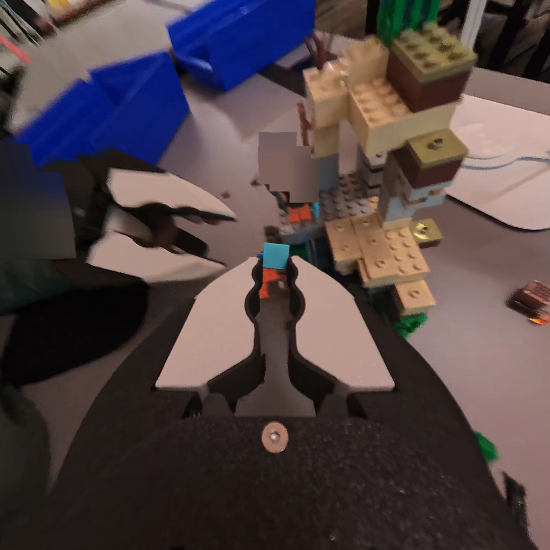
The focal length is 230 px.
the point at (478, 260) depth (from camera) = 21.8 centimetres
the model at (381, 113) depth (from camera) = 9.0 centimetres
further back: the point at (339, 164) or the brown brick at (531, 300) = the point at (339, 164)
estimated depth of the point at (299, 214) = 16.4 centimetres
distance camera to the point at (73, 113) = 46.6 centimetres
viewer distance to the point at (542, 252) = 20.9 centimetres
camera range to the point at (13, 459) = 20.1 centimetres
distance from camera to the point at (80, 339) = 25.7 centimetres
